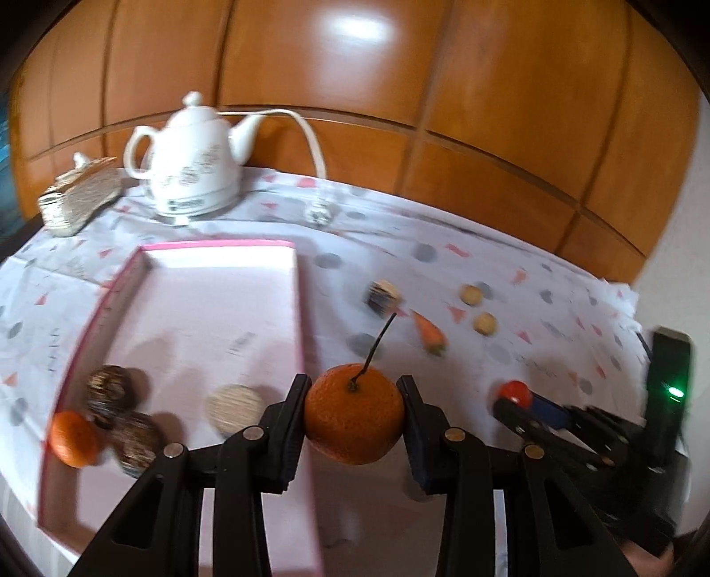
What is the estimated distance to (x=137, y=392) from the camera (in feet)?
0.500

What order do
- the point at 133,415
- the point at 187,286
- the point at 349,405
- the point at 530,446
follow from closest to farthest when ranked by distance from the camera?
the point at 530,446, the point at 349,405, the point at 133,415, the point at 187,286

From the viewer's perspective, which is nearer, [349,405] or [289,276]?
[349,405]

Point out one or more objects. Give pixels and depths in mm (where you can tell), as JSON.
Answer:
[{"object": "dark stem", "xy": [364, 368], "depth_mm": 106}, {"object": "pink tray", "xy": [251, 318], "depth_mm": 229}, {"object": "woven box", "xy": [77, 199]}, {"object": "white teapot", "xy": [191, 168], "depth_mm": 287}]

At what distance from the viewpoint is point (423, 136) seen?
1.300ft

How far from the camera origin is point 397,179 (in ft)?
1.487

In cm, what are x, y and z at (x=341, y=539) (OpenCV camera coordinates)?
(-0.6, 13.6, 11.9)

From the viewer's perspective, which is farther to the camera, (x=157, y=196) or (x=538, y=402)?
(x=157, y=196)

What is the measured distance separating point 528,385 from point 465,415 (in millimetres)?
105

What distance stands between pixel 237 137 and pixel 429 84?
320mm

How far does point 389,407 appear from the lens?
93mm

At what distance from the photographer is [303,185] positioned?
16.88 inches

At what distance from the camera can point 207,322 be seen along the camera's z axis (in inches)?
8.51

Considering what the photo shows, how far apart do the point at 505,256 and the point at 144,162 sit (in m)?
0.817

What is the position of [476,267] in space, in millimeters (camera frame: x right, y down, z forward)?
(179, -60, 362)

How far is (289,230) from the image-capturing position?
0.324 meters

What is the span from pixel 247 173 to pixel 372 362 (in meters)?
0.418

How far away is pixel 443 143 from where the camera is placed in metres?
0.398
